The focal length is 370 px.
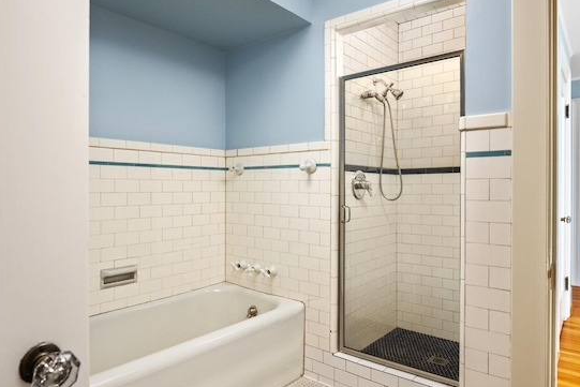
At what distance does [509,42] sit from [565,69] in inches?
97.7

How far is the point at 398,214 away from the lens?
303 centimetres

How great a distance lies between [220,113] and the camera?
2952 millimetres

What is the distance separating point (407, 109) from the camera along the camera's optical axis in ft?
9.66

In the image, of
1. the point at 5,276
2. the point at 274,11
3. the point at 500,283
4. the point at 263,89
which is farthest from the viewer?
the point at 263,89

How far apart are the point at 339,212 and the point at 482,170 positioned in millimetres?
980

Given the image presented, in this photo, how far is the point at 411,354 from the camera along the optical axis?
8.16ft

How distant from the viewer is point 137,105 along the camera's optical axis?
7.90ft

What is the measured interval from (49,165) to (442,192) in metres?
2.77

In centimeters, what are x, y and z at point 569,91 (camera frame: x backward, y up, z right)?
(-384, 103, 284)

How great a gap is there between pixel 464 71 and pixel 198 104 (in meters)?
1.82

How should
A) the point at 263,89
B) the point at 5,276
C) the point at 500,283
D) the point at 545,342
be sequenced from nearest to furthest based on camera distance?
the point at 5,276 < the point at 545,342 < the point at 500,283 < the point at 263,89

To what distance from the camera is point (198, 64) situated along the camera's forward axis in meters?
2.79

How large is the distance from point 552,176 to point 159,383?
5.82 ft

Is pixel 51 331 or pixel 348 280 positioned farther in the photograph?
pixel 348 280

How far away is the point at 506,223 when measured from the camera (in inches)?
61.1

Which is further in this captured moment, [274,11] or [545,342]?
[274,11]

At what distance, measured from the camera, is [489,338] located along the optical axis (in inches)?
63.2

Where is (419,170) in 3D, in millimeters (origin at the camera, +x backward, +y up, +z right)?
(-2944, 177, 1014)

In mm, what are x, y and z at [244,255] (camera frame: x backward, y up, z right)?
(-2836, -473, -345)

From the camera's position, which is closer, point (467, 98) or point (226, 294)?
point (467, 98)

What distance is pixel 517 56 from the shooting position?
1.34 metres

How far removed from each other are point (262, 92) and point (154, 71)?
76cm
